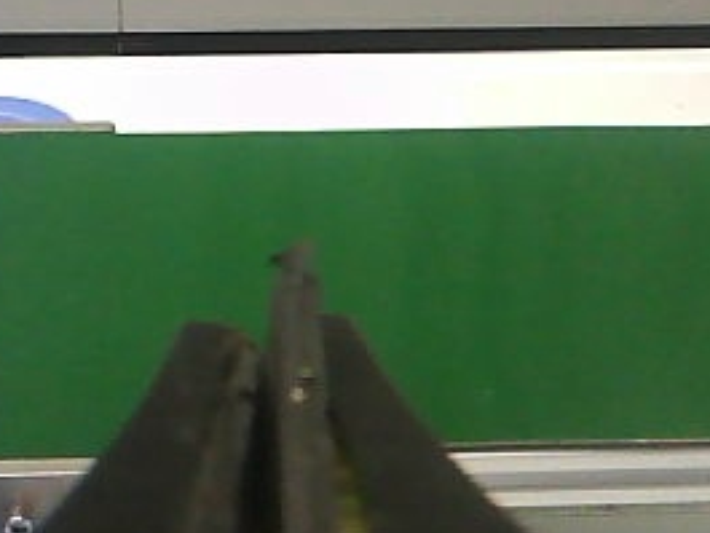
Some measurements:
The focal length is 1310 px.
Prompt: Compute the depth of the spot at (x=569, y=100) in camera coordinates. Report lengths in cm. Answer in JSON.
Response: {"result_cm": 61.2}

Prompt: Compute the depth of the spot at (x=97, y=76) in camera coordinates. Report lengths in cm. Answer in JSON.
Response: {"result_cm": 60.5}

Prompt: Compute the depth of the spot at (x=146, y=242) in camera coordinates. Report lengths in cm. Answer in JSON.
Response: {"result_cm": 40.8}

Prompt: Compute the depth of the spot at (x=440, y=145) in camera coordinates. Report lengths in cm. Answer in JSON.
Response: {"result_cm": 46.1}

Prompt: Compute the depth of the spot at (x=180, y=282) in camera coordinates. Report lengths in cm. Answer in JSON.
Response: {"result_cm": 39.5}

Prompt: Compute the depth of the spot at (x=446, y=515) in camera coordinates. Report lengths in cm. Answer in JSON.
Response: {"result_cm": 8.5}

